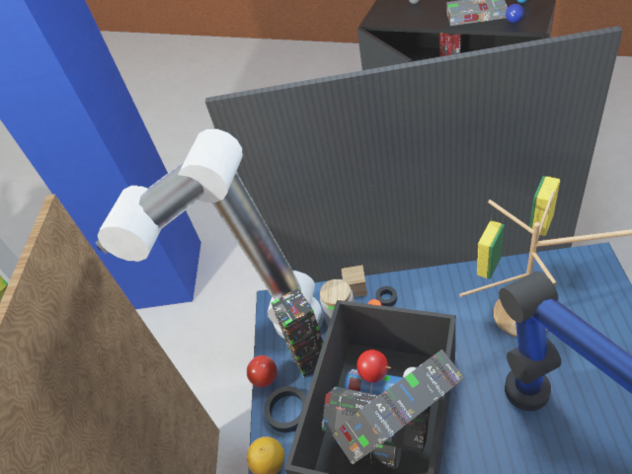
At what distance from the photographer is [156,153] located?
95.93 inches

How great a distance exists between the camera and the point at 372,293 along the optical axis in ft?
4.77

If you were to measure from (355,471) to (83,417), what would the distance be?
2.007 feet

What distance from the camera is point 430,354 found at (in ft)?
4.24

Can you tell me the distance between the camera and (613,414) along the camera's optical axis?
114.4 cm

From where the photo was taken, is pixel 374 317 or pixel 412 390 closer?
pixel 412 390

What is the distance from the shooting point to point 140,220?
39.88 inches

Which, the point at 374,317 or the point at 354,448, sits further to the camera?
the point at 374,317

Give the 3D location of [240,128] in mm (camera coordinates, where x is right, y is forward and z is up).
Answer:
(-186, 1380, 266)

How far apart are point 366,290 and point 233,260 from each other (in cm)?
143.0

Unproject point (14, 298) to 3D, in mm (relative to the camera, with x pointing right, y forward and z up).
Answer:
(-576, 1073, -118)

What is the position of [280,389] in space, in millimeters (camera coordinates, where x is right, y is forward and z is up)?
(-81, 1287, -350)

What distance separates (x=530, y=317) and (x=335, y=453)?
500 millimetres

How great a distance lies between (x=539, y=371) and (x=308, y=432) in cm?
46.3

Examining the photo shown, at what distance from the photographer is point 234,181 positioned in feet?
3.57

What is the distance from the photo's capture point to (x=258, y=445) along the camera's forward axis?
1.16m

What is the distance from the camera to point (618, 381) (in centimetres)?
95.6

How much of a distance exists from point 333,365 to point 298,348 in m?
0.09

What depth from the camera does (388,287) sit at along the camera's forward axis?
1.44m

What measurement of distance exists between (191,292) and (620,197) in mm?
2054
